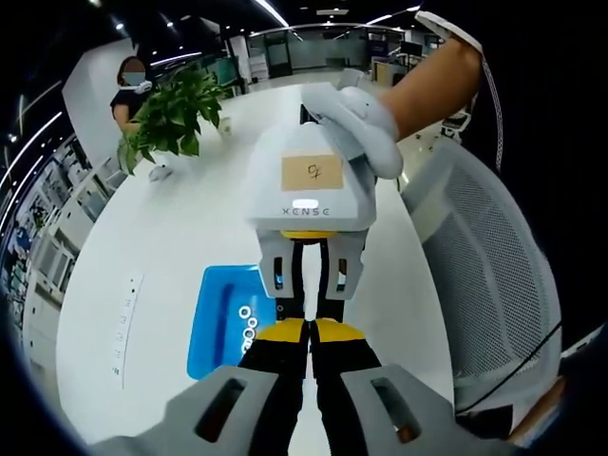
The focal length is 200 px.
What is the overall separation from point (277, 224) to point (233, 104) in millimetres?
1504

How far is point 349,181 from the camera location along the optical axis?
0.079 m

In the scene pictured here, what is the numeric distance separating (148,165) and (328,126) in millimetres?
1062

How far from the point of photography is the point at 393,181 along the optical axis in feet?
1.388

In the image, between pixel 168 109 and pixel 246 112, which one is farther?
pixel 246 112

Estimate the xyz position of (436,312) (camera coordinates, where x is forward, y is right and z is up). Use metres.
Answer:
(0.236, 0.191, -0.124)

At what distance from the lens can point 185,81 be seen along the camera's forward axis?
0.400 m

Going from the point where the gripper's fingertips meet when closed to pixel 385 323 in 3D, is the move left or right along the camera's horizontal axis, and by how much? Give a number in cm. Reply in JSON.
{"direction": "right", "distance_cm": 10.3}

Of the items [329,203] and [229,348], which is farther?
[229,348]

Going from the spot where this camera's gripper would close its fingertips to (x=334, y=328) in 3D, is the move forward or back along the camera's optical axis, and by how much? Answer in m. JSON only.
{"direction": "back", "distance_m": 0.020}

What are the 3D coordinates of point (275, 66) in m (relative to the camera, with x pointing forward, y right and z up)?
(4.832, -1.064, 5.256)

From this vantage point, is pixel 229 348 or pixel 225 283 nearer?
pixel 229 348

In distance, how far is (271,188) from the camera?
3.19 inches

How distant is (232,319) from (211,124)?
1.028 meters

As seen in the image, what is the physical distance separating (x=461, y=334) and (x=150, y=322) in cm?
55.0

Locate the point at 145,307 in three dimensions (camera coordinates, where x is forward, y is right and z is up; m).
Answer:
(0.280, -0.324, -0.156)

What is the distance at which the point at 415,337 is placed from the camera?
22.0cm

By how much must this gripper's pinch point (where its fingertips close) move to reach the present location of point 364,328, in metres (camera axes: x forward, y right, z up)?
(0.127, 0.073, -0.076)

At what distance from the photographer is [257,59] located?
179.69 inches

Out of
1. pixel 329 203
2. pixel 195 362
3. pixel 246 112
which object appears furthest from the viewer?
pixel 246 112

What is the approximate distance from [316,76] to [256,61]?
7.209 feet

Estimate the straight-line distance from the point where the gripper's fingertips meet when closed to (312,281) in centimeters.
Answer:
18.4

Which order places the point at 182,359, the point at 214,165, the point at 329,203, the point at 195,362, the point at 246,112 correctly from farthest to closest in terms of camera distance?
the point at 246,112 > the point at 214,165 > the point at 182,359 > the point at 195,362 > the point at 329,203

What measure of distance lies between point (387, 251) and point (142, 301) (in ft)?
1.601

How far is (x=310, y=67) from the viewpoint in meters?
4.909

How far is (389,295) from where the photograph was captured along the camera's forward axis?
266 mm

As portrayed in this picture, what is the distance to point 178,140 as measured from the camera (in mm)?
459
